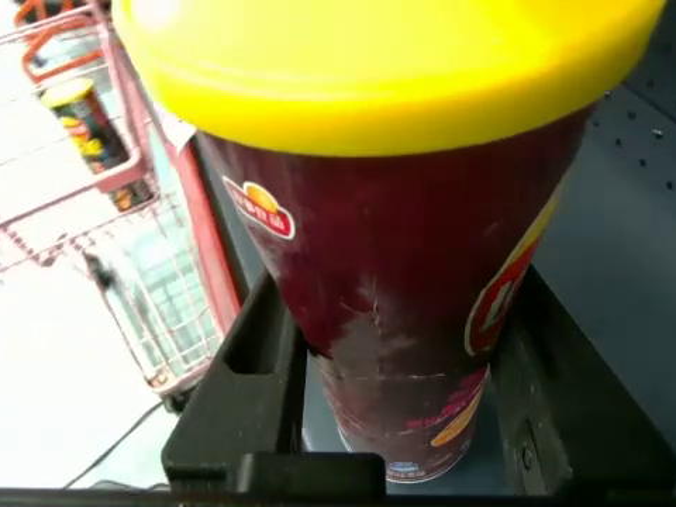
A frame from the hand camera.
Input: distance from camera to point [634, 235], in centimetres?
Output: Point [634, 235] sits about 30.2cm away.
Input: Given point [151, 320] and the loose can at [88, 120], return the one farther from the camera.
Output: Point [151, 320], it's more distant.
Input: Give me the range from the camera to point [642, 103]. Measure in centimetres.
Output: Depth: 30.7cm.
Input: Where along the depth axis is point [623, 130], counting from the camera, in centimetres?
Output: Point [623, 130] sits about 32.8cm away.
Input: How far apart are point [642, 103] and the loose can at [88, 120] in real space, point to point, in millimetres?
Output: Just about 681mm.
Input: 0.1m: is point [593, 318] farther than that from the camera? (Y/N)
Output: Y.
